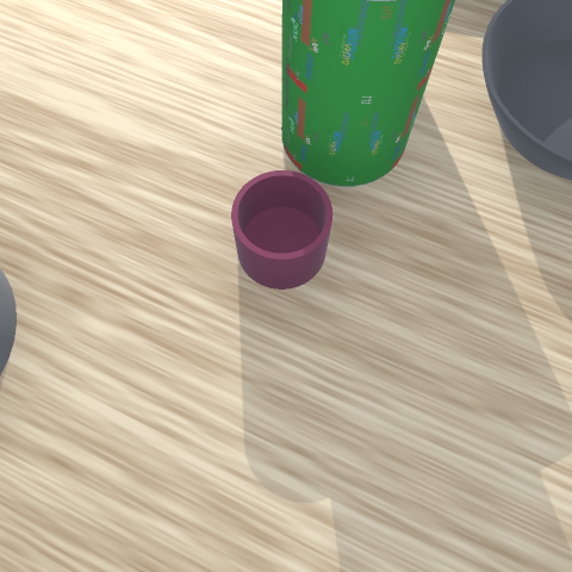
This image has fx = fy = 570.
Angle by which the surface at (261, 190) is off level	90°
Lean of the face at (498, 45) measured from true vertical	28°
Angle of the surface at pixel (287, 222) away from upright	90°
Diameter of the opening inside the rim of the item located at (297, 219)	4 centimeters
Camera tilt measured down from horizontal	68°
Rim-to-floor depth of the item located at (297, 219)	3 centimeters
